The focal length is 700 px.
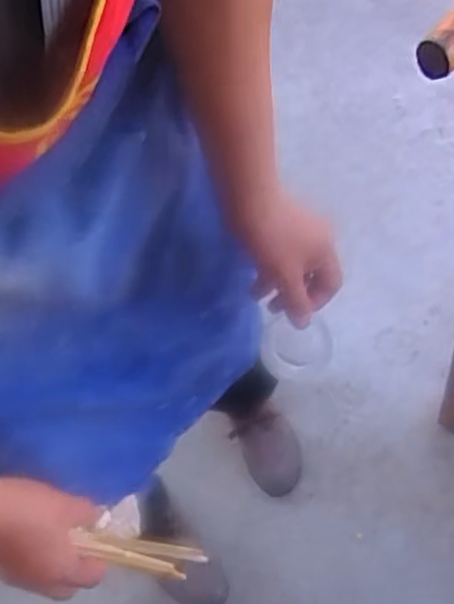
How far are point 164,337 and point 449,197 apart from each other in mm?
918

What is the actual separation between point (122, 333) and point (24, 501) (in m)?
0.24

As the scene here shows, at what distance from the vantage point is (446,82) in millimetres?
1544

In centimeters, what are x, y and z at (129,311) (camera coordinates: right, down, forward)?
(-9.8, 1.5, 74.7)

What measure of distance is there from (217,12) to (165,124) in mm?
124

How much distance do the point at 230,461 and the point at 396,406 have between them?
0.33m

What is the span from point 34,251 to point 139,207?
0.11 metres

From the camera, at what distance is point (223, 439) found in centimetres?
123.3

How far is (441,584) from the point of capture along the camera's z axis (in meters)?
1.04

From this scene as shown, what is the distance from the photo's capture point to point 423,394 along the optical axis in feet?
4.16

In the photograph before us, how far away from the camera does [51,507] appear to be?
564 millimetres

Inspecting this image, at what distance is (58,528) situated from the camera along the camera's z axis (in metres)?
0.56

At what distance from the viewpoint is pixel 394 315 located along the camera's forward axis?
137.8 cm

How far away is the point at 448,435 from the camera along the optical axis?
1.21 metres

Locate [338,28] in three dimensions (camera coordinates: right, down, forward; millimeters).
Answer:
(260, -592, 1744)

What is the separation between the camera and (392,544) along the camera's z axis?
1108mm

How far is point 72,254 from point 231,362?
32.2 centimetres

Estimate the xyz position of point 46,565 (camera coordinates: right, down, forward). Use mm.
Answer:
(-148, 214, 549)
